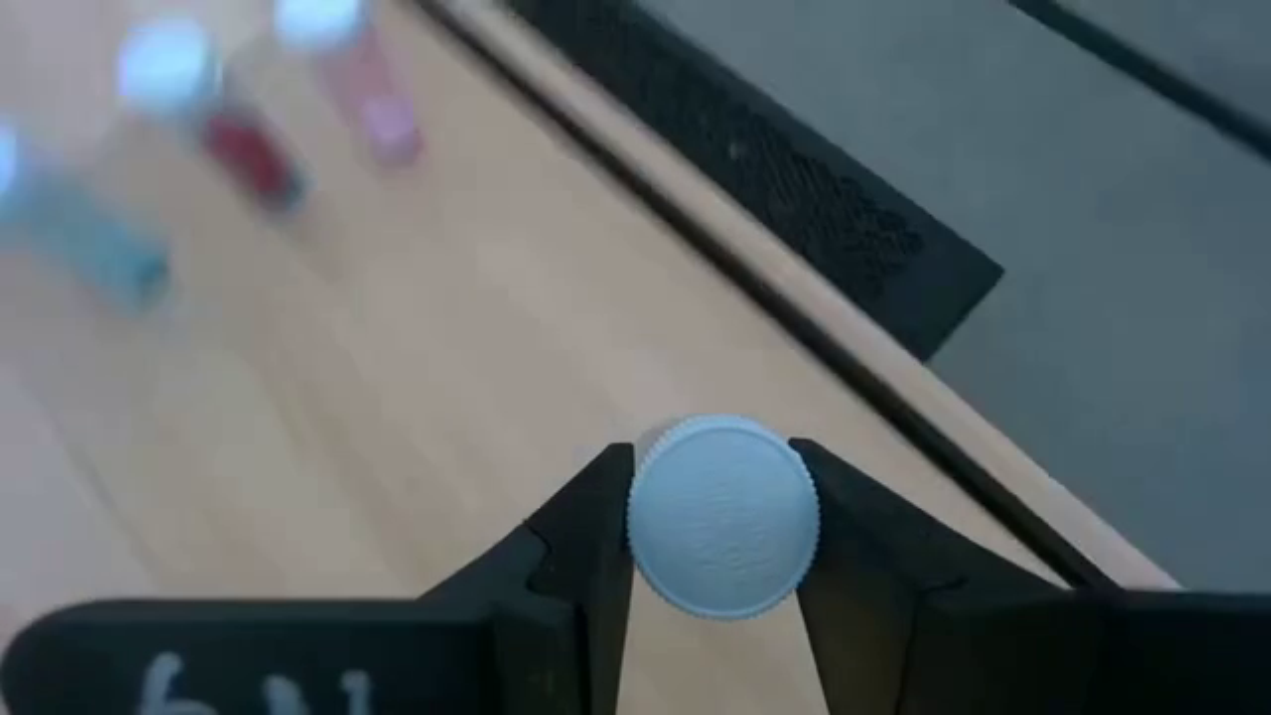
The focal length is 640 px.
Prompt: Supposing the image were spun a quarter turn twice, would the white cap located at x=721, y=505 lie to the left or right of the pink bottle located at x=328, y=40?
[1] right
[2] left
Response: 2

Prompt: If an editor dragged the two together until they overlapped, respecting occlusion by depth, which of the white cap located at x=721, y=505 or the pink bottle located at x=328, y=40 would stay fully visible?
[1] the white cap
[2] the pink bottle
Response: 1

Prompt: Suppose I flip the picture like a mirror. Where does the white cap located at x=721, y=505 land relative to the pink bottle located at x=328, y=40: left or right?
[1] left
[2] right
Response: 1

